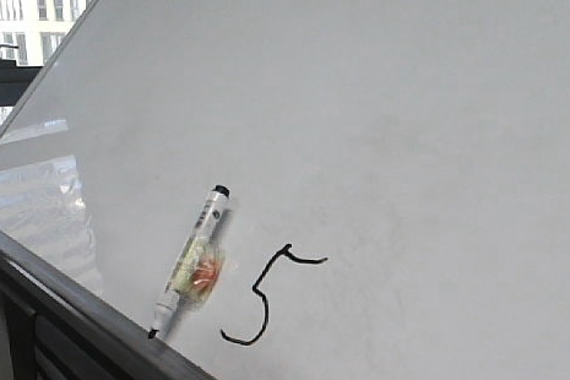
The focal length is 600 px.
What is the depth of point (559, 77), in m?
0.359
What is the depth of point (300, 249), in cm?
42.3
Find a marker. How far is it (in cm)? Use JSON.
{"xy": [211, 213], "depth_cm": 47.3}
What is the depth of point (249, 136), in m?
0.522
